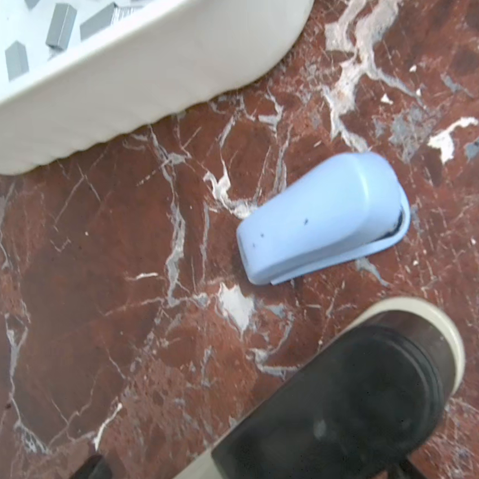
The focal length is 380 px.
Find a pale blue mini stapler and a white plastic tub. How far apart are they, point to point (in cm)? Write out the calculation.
Pale blue mini stapler: pixel (342, 214), depth ≈ 11.3 cm
White plastic tub: pixel (247, 14), depth ≈ 13.1 cm
Gap in the image plane ≈ 7.2 cm
Depth gap = 13.1 - 11.3 = 1.8 cm
Total distance = √(gap in the image plane² + depth gap²) = √(7.2² + 1.8²) = 7.4 cm
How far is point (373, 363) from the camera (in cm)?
8.5
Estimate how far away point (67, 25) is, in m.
0.226
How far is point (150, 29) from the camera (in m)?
0.118
